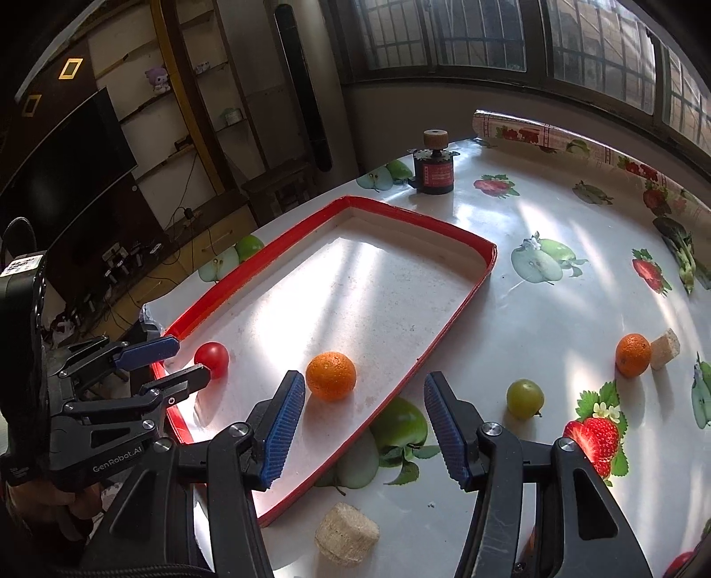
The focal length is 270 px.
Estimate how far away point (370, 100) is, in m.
1.521
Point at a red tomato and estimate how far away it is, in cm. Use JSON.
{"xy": [211, 354], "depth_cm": 20.3}
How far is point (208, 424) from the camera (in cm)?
18.8
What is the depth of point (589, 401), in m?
0.146
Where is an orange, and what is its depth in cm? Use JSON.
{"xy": [329, 372], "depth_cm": 17.6}
